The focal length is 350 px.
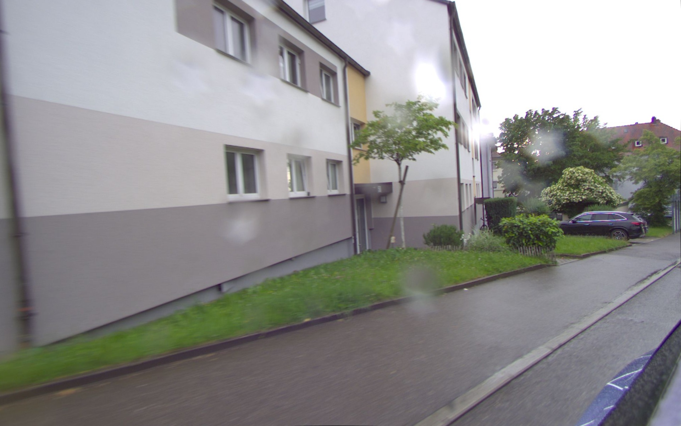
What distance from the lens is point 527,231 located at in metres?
9.93

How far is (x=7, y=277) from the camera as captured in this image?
3.67 m

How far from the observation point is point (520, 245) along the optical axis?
11.1 meters

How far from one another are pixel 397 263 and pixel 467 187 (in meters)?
11.2

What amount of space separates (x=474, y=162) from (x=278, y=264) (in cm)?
1725

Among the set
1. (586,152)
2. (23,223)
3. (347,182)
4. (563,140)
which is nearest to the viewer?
(23,223)

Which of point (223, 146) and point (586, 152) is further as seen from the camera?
point (586, 152)

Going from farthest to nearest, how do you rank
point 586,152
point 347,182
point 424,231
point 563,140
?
point 586,152, point 563,140, point 424,231, point 347,182

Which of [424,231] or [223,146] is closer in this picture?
[223,146]

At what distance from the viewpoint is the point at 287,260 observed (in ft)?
28.7

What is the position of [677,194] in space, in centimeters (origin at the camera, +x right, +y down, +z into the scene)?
(2341, -97, 2410)

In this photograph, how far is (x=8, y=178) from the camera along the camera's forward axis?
12.1 ft

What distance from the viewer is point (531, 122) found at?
40.4 m

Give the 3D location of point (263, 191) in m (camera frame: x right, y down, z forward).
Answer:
(-1.64, -0.37, 7.92)

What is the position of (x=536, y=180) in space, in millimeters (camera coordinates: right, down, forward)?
(22221, -3080, 39053)

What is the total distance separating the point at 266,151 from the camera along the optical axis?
7.83 metres

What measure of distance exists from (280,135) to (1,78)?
5176 millimetres

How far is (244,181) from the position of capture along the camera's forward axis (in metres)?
7.40

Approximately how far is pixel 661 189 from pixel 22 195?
39436 millimetres

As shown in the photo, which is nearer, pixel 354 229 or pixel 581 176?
pixel 354 229

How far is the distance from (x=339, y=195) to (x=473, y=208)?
1013cm

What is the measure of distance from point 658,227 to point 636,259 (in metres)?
19.8

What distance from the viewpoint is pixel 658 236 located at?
21405mm
